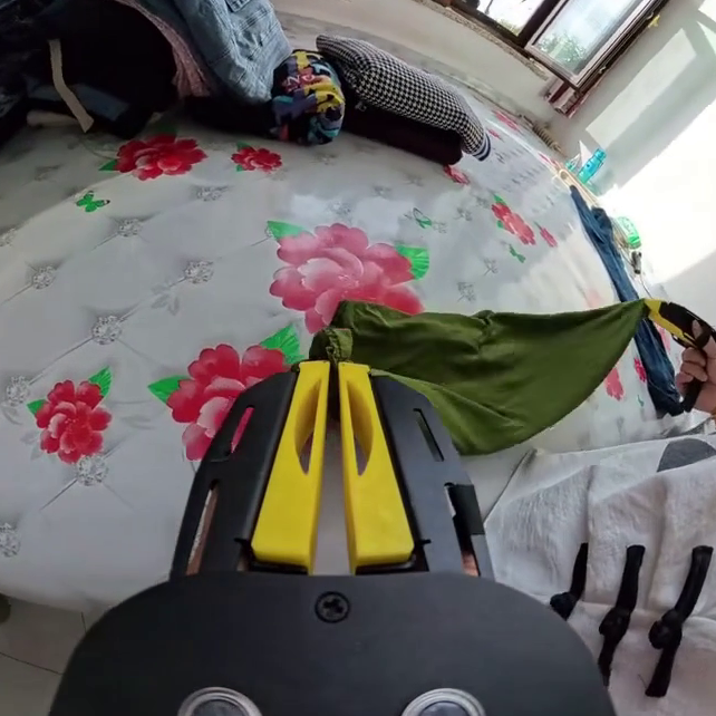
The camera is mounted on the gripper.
1. Is the houndstooth pillow at (x=403, y=93) nearer the camera than the surface at (x=273, y=108), or is it the reverse?
The surface at (x=273, y=108).
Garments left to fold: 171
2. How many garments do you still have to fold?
I still have 171 garments to fold.
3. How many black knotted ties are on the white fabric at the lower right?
Three ties.
4. Let me know the depth of the surface at (x=493, y=218). Roughly is fine. Write numbers in words.
Eight hundred twelve millimetres.
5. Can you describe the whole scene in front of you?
A black and yellow gripper is holding one end of a green piece of fabric over a surface covered with a white, red-flowered sheet. A person's hand at the right holds another tool gripping the fabric's other end. Folded clothes and fabric are piled at the back, and sunlight falls on the wall near a window.
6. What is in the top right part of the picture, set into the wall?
It is a window with a dark frame.
